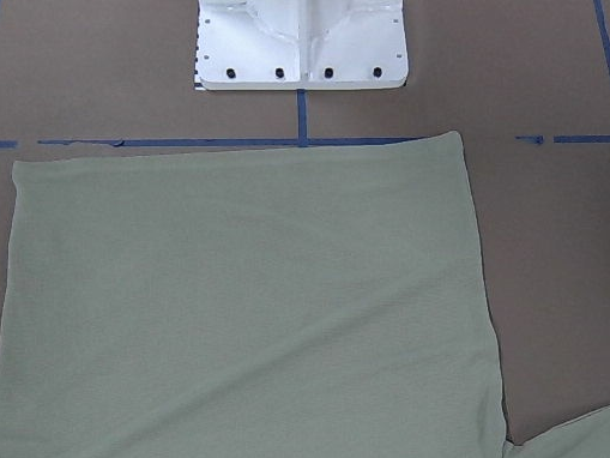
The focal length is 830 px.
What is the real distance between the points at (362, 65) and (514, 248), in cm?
31.0
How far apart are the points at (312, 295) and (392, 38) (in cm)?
38.3
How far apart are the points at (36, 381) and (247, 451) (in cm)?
23.1
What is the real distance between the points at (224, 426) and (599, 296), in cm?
43.7
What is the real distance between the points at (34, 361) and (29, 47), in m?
0.441
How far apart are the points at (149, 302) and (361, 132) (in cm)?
33.5
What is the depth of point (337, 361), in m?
0.873
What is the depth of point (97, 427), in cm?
83.7
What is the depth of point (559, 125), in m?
1.024
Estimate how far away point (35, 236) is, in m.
0.919
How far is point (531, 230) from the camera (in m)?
0.962
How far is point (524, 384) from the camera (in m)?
0.880
